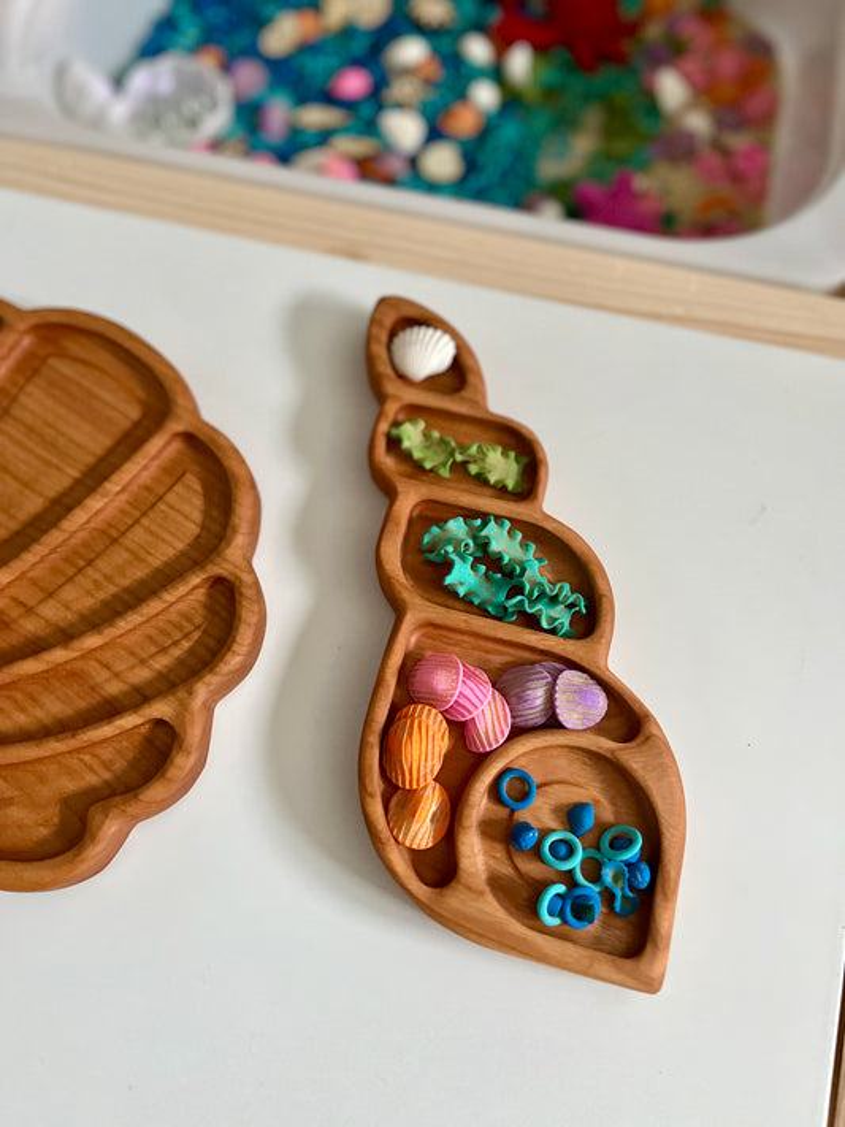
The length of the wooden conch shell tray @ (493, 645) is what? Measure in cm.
approx. 25.4 centimeters

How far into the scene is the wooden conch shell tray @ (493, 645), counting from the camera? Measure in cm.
approx. 56.2 centimeters

